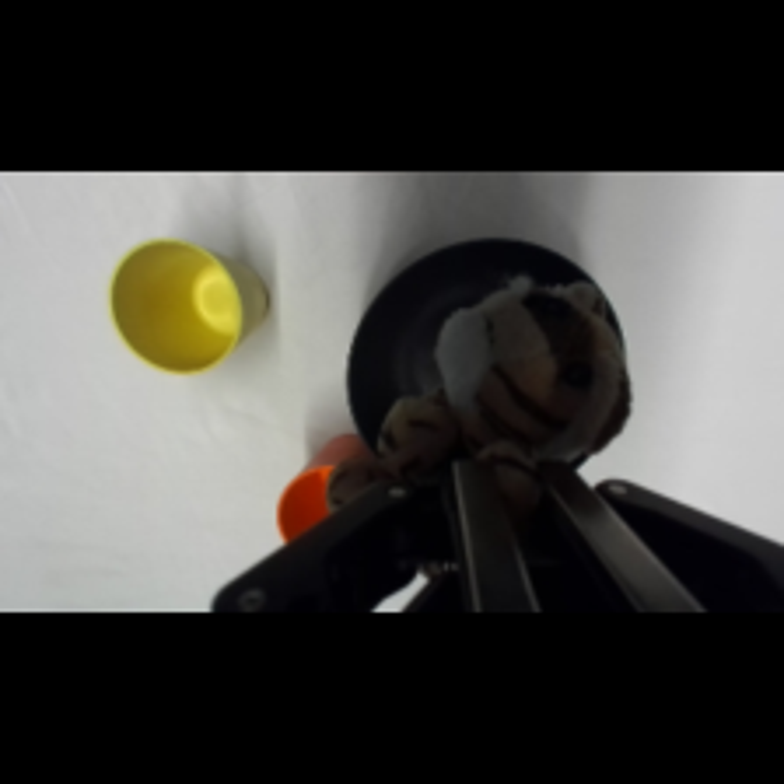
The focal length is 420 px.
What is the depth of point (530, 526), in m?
0.109
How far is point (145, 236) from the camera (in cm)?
31.2
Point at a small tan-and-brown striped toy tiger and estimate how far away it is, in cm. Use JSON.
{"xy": [530, 372], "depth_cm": 11.8}
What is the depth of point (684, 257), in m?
0.302
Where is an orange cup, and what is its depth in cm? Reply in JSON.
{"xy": [302, 505], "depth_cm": 30.9}
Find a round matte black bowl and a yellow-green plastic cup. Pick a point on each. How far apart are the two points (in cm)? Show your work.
Round matte black bowl: at (393, 351), depth ≈ 31.5 cm
Yellow-green plastic cup: at (176, 306), depth ≈ 30.4 cm
Offset in the image plane ≈ 15.9 cm
Depth offset = 31.5 − 30.4 = 1.1 cm
Distance = √(offset in the image plane² + depth offset²) = √(15.9² + 1.1²) = 15.9 cm
